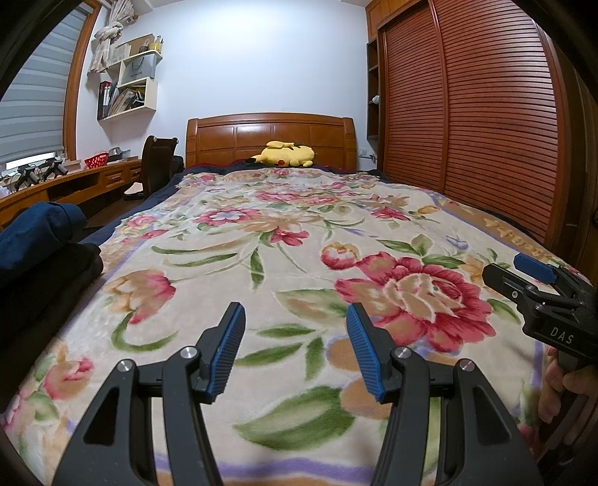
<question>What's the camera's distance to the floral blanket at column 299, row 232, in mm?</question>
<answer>~562 mm</answer>
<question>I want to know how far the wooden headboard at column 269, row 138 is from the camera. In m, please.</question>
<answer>~1.725 m</answer>
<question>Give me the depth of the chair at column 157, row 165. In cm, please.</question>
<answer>~112.2 cm</answer>
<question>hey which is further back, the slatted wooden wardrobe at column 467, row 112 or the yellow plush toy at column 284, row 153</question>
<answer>The yellow plush toy</answer>
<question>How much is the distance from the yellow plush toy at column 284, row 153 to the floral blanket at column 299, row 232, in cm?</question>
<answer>~122.1 cm</answer>
